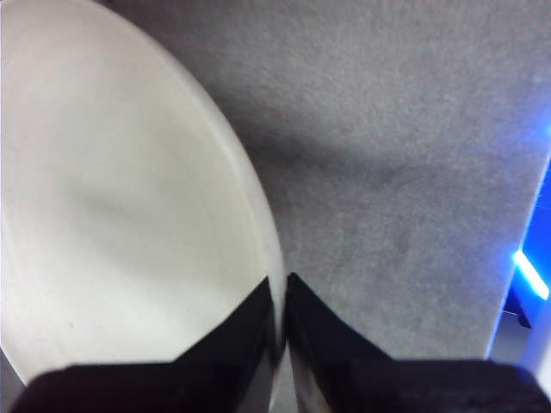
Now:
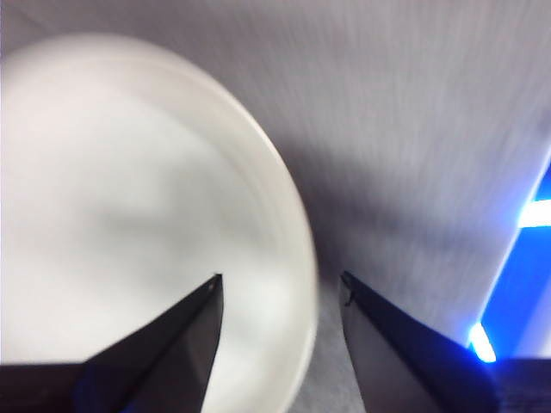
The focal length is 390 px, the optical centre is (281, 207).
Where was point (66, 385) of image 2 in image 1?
on the gripper
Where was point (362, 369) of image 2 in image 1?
on the gripper
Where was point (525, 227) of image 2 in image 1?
out of view
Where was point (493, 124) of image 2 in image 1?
[519, 68]
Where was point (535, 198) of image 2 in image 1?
out of view
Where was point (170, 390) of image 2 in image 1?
on the gripper
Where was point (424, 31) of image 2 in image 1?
out of view
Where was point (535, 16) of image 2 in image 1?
out of view
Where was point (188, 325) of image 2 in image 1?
on the gripper
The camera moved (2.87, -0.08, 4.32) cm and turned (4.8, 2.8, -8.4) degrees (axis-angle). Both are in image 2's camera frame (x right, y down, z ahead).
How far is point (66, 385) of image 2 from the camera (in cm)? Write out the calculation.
Match in image 1: it moves with the camera, so can't triangulate
Depth ~ 5.3 cm
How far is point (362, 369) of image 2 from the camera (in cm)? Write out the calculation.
Match in image 1: it moves with the camera, so can't triangulate
Depth ~ 10.8 cm
